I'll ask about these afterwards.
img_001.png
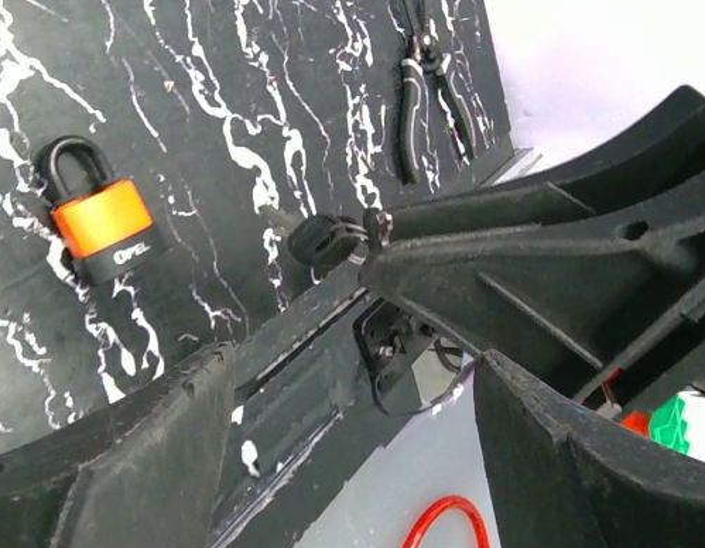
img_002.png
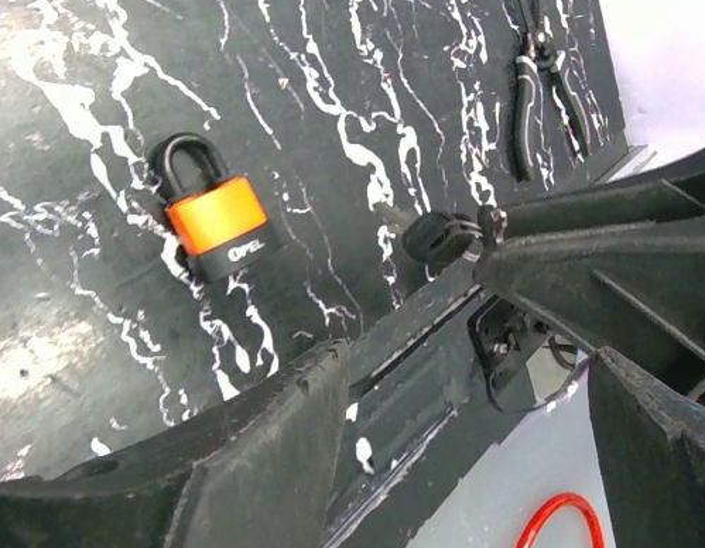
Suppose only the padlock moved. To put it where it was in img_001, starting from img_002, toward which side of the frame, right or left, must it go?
left
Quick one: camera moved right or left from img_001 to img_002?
left
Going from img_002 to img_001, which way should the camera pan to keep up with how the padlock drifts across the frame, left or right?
left
